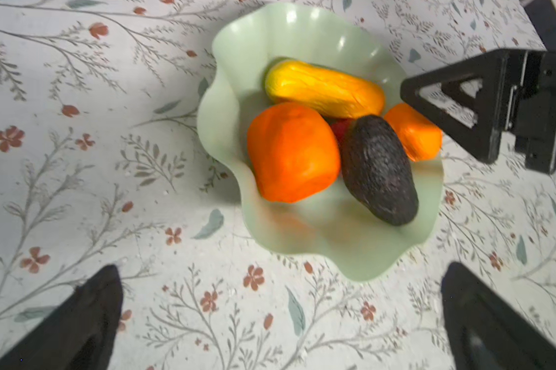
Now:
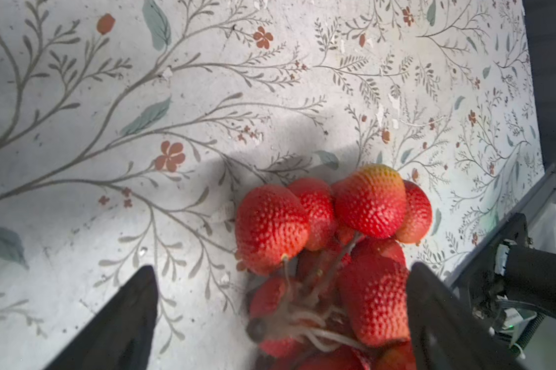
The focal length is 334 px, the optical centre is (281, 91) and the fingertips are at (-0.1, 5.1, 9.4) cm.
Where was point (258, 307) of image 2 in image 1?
out of view
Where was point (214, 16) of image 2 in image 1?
[332, 299]
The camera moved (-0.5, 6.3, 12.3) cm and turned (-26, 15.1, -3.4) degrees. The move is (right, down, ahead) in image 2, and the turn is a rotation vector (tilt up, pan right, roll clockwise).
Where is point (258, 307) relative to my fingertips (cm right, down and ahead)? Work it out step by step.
Match in image 1: out of view, so can't triangulate
Depth by eye ≈ 17.9 cm
Right of the camera ≈ -1.3 cm
Down from the camera ≈ 10.8 cm
From the fingertips = (right, down, depth) − fingertips = (-1.3, 10.8, 17.9) − (-0.1, 5.1, 9.4) = (-1.2, 5.7, 8.5) cm
Between the fingers? no
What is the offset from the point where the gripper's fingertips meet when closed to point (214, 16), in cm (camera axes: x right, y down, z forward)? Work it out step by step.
Match in image 1: (332, 299)
Lens distortion: small, but non-square pixels can throw off triangulation
Depth by eye ≈ 19.1 cm
Right of the camera ≈ -3.8 cm
Down from the camera ≈ -4.1 cm
From the fingertips = (right, down, depth) − fingertips = (-3.8, -4.1, 19.1) − (-0.1, 5.1, 9.4) = (-3.7, -9.2, 9.7) cm
Between the fingers? no
